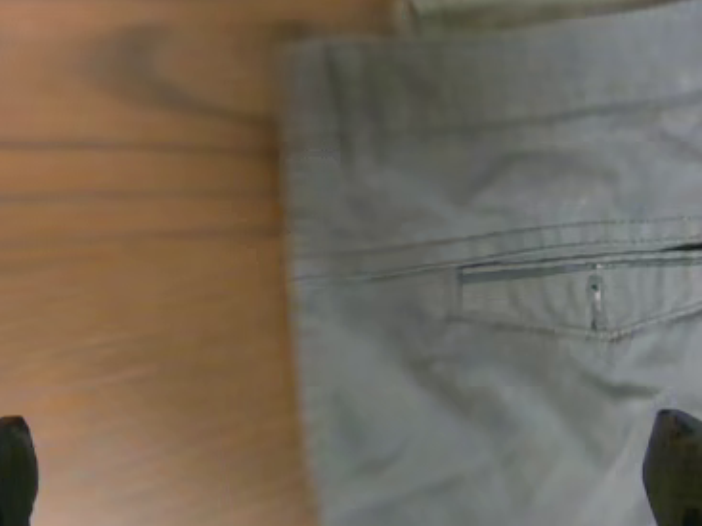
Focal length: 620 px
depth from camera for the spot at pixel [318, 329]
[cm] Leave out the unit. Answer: 25
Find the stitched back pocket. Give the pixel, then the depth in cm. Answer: [613, 285], 25 cm
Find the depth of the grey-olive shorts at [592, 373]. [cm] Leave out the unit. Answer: 25
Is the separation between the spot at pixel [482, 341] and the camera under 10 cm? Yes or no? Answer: No.
